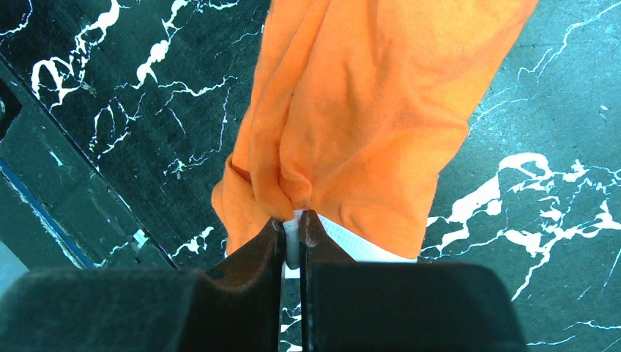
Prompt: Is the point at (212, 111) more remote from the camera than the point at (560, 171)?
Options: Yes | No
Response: Yes

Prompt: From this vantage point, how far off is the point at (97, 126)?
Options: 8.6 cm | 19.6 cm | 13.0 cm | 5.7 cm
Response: 19.6 cm

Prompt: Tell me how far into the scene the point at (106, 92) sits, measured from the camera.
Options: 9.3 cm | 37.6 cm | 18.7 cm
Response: 18.7 cm

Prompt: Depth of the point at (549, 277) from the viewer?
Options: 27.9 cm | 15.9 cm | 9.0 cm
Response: 15.9 cm

